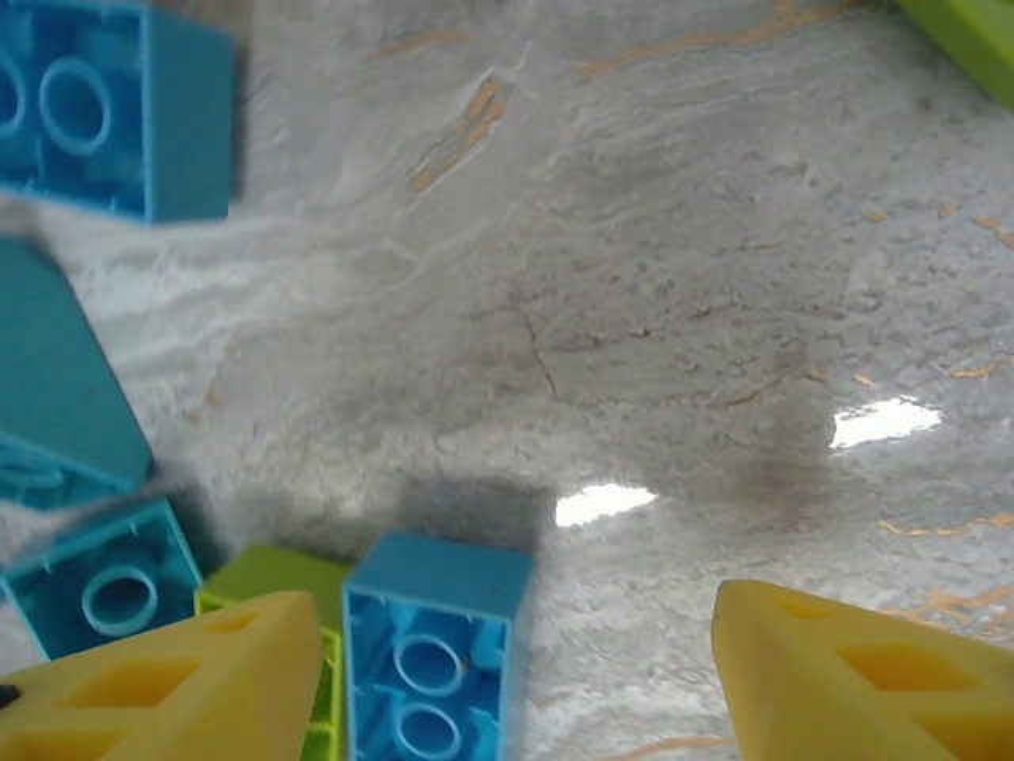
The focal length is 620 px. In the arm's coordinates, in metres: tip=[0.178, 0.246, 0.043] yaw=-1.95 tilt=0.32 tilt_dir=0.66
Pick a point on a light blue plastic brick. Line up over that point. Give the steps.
Light blue plastic brick: at (438, 611)
Spot straight below the gripper: (558, 518)
Offset right in the picture ≈ -0.019 m
Offset up in the picture ≈ -0.012 m
Picture right, in the arm's axes = (cos(yaw), sin(yaw)) = (cos(-1.95), sin(-1.95)) = (-0.370, -0.929)
Picture up, in the arm's axes = (-sin(yaw), cos(yaw)) = (0.929, -0.370)
Move = offset right · picture right + offset up · picture up = -0.019 · (-0.370, -0.929) + (-0.012) · (0.929, -0.370) = (-0.004, 0.022) m
Target = tip + move = (0.178, 0.246) + (-0.004, 0.022) = (0.174, 0.268) m
Length of the move = √((-0.004)² + 0.022²) = 0.022 m
Lined up before moving (within 0.02 m)? 0.022 ≥ 0.02, so no
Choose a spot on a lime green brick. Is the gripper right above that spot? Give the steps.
Lime green brick: at (265, 569)
Spot straight below the gripper: (558, 518)
Offset right in the picture ≈ -0.060 m
Offset up in the picture ≈ -0.013 m
Picture right, in the arm's axes = (cos(yaw), sin(yaw)) = (cos(-1.95), sin(-1.95)) = (-0.370, -0.929)
Picture up, in the arm's axes = (-sin(yaw), cos(yaw)) = (0.929, -0.370)
Move = offset right · picture right + offset up · picture up = -0.060 · (-0.370, -0.929) + (-0.013) · (0.929, -0.370) = (0.010, 0.061) m
Target = tip + move = (0.178, 0.246) + (0.010, 0.061) = (0.188, 0.307) m
Length of the move = √(0.010² + 0.061²) = 0.062 m
Lined up (within 0.02 m)? 0.062 ≥ 0.02, so no
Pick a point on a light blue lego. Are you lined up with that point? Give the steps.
Light blue lego: at (114, 577)
Spot straight below the gripper: (558, 518)
Offset right in the picture ≈ -0.093 m
Offset up in the picture ≈ -0.015 m
Picture right, in the arm's axes = (cos(yaw), sin(yaw)) = (cos(-1.95), sin(-1.95)) = (-0.370, -0.929)
Picture up, in the arm's axes = (-sin(yaw), cos(yaw)) = (0.929, -0.370)
Move = offset right · picture right + offset up · picture up = -0.093 · (-0.370, -0.929) + (-0.015) · (0.929, -0.370) = (0.020, 0.092) m
Target = tip + move = (0.178, 0.246) + (0.020, 0.092) = (0.198, 0.338) m
Length of the move = √(0.020² + 0.092²) = 0.094 m
Lined up (within 0.02 m)? 0.094 ≥ 0.02, so no
